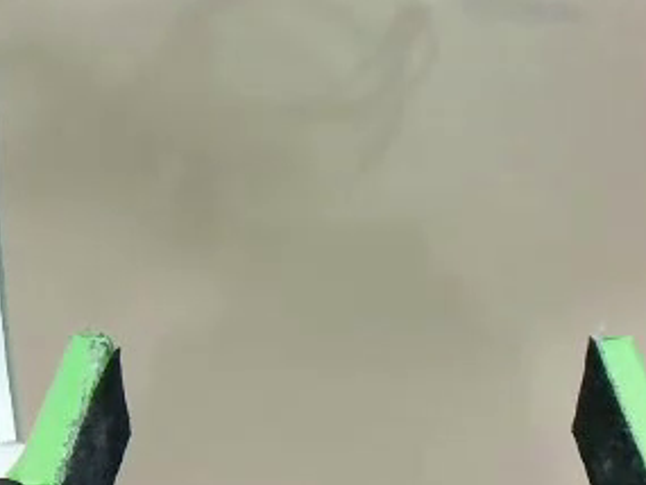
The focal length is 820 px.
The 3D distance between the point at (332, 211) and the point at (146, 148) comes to 0.102 m.
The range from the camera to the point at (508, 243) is 0.418 m.
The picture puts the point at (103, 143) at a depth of 0.417 m.
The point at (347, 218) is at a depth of 0.413 m.
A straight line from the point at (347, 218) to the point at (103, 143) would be 0.133 m long.
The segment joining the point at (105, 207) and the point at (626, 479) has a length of 0.327 m.
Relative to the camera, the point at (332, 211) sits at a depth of 0.414 m.
